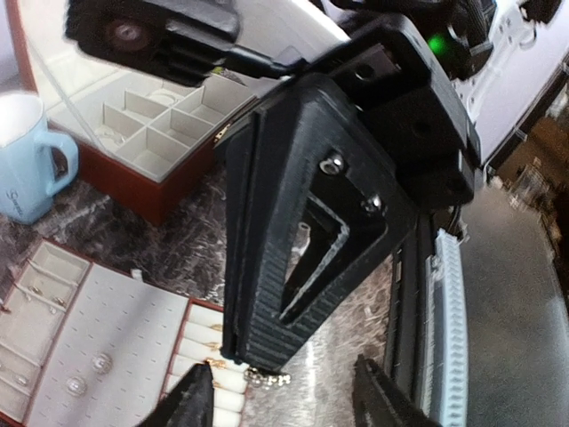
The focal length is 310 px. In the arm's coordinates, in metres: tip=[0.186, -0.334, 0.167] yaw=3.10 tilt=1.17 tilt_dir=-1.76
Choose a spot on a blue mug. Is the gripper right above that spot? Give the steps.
Blue mug: at (30, 186)
Where the gripper would land: (223, 408)
Gap right in the image ≈ -0.197 m
Gap up in the image ≈ 0.135 m
Image right, in the arm's axes = (cos(yaw), sin(yaw)) = (cos(3.10), sin(3.10)) = (-0.999, 0.042)
Image up, in the arm's axes = (-sin(yaw), cos(yaw)) = (-0.042, -0.999)
Move = gap right × image right + gap up × image up = -0.197 × (-0.999, 0.042) + 0.135 × (-0.042, -0.999) = (0.191, -0.143) m
New position = tip + move = (0.186, -0.334) + (0.191, -0.143) = (0.377, -0.477) m
Distance to move = √(0.191² + (-0.143)²) = 0.239 m
Lined up (within 0.02 m)? 0.239 ≥ 0.02, so no
